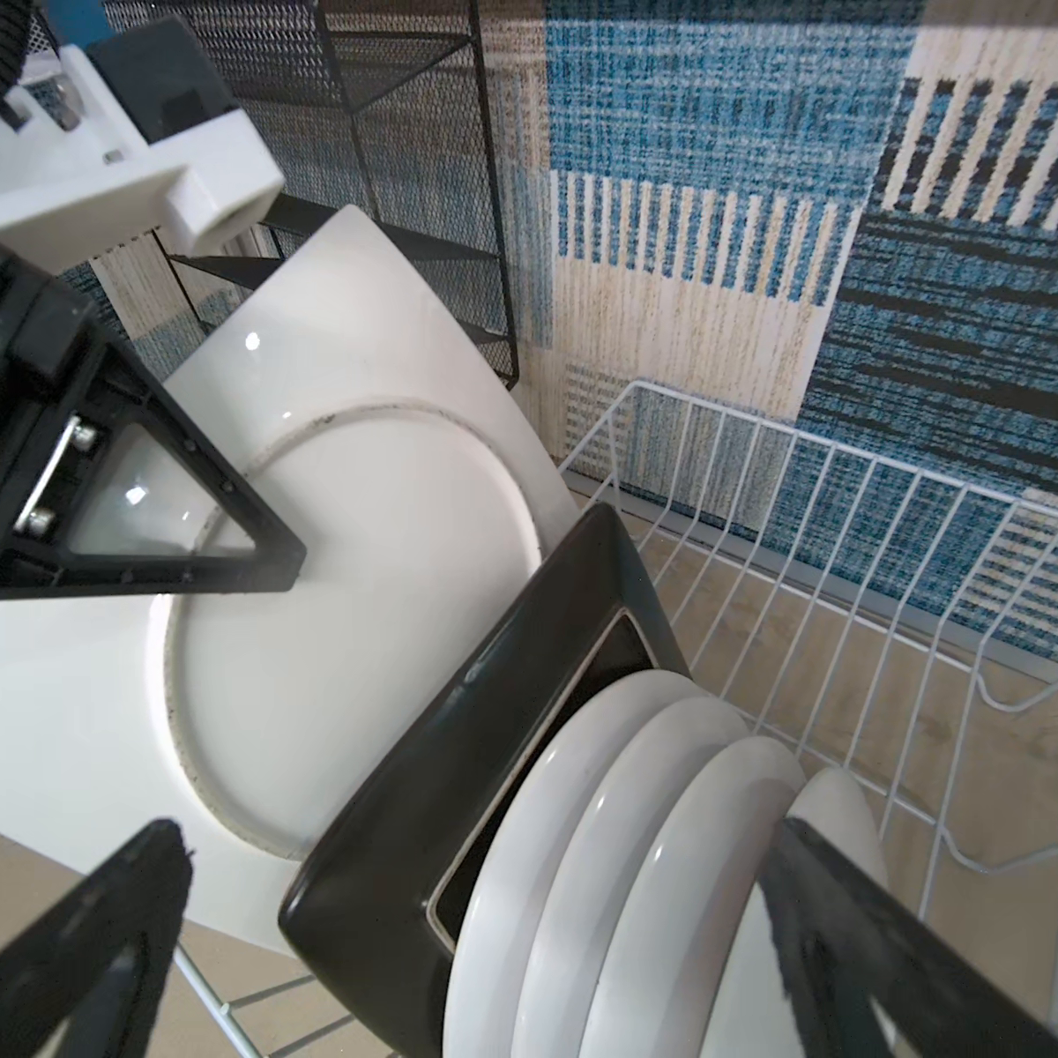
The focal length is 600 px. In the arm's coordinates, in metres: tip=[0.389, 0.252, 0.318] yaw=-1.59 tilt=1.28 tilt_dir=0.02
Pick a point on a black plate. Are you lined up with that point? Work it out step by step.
Black plate: at (376, 897)
Spot straight below the gripper: (521, 1025)
Error right in the picture ≈ -0.043 m
Error up in the picture ≈ 0.027 m
Picture right, in the arm's axes = (cos(yaw), sin(yaw)) = (cos(-1.59), sin(-1.59)) = (-0.019, -1.000)
Picture up, in the arm's axes = (-sin(yaw), cos(yaw)) = (1.000, -0.019)
Move = error right × picture right + error up × picture up = -0.043 × (-0.019, -1.000) + 0.027 × (1.000, -0.019) = (0.028, 0.042) m
New position = tip + move = (0.389, 0.252) + (0.028, 0.042) = (0.417, 0.294) m
Distance to move = √(0.028² + 0.042²) = 0.050 m
Lined up (within 0.02 m)? 0.050 ≥ 0.02, so no
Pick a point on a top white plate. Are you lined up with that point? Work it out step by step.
Top white plate: at (77, 718)
Spot straight below the gripper: (521, 1025)
Error right in the picture ≈ -0.112 m
Error up in the picture ≈ 0.051 m
Picture right, in the arm's axes = (cos(yaw), sin(yaw)) = (cos(-1.59), sin(-1.59)) = (-0.019, -1.000)
Picture up, in the arm's axes = (-sin(yaw), cos(yaw)) = (1.000, -0.019)
Move = error right × picture right + error up × picture up = -0.112 × (-0.019, -1.000) + 0.051 × (1.000, -0.019) = (0.053, 0.111) m
New position = tip + move = (0.389, 0.252) + (0.053, 0.111) = (0.442, 0.363) m
Distance to move = √(0.053² + 0.111²) = 0.123 m
Lined up (within 0.02 m)? 0.123 ≥ 0.02, so no
